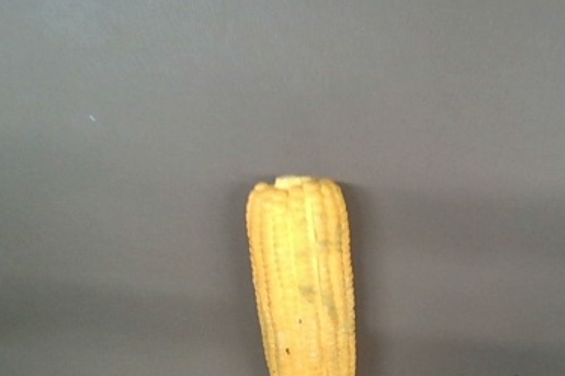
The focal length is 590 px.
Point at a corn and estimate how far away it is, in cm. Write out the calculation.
Pixel: (304, 335)
Edge pixels: (261, 323), (355, 314)
Apparent span = √((355 − 261)² + (323 − 314)²) = 94 px
Actual span ≈ 4.9 cm
Depth = focal length × actual span / apparent span = 590 × 4.9 / 94 = 30.8 cm
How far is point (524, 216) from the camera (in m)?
0.32
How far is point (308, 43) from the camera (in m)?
0.30
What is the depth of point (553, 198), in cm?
32.2
